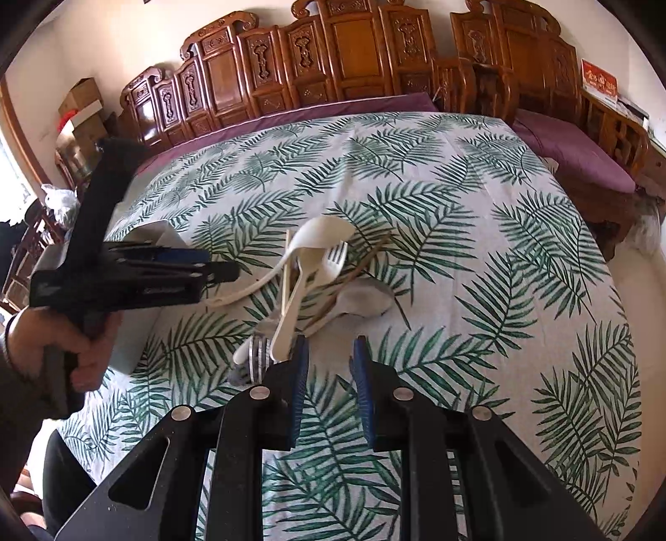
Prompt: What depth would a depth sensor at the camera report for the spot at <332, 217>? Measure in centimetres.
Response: 26.0

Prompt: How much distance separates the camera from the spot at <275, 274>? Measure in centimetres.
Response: 26.6

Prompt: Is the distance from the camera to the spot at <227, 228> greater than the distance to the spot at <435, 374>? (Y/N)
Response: Y

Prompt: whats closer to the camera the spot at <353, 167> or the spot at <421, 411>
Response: spot at <421, 411>

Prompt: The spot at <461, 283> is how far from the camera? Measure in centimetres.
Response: 21.7

